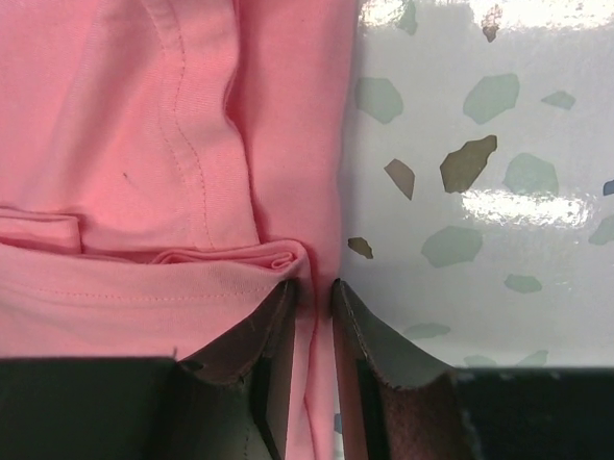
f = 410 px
Q1. Let me know the depth of the spot at <152, 157>. (in cm) Leave out the unit.
A1. 13.8

Q2. Between the spot at <152, 157> and the spot at <364, 181>, how far is it in cm? Leave out the unit.
A2. 7.1

Q3. So how far is the spot at <14, 284> from the spot at <323, 43> in cm? Leave out the unit.
A3. 15.7

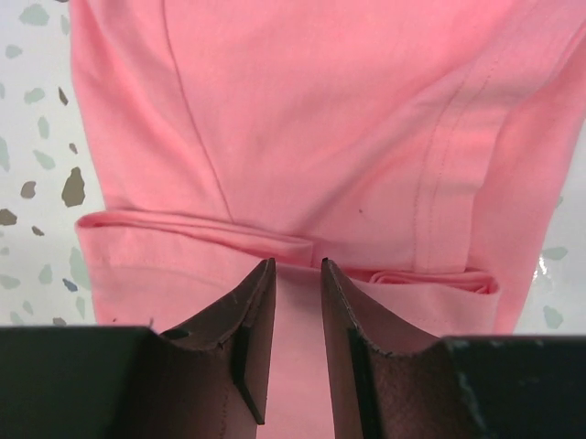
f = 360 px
Q4. Let me know the depth of the spot at <305, 411>. (in cm) Leave out the unit.
A4. 20.8

Q5. Between the spot at <305, 411> and the spot at <373, 135>, how far is it in cm? Leave out the unit.
A5. 15.8

Q6. So how far is the spot at <39, 69> from the spot at <137, 160> in cm? Leave out the unit.
A6. 7.1

